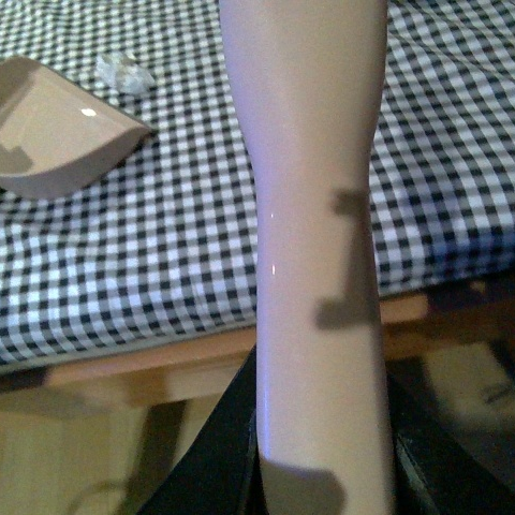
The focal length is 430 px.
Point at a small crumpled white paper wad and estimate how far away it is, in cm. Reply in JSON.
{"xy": [123, 73], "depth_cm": 52.4}
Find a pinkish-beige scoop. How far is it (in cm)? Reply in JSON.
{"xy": [33, 129], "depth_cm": 52.9}
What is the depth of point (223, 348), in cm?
46.2
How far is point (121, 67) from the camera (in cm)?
52.5
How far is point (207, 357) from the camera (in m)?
0.47
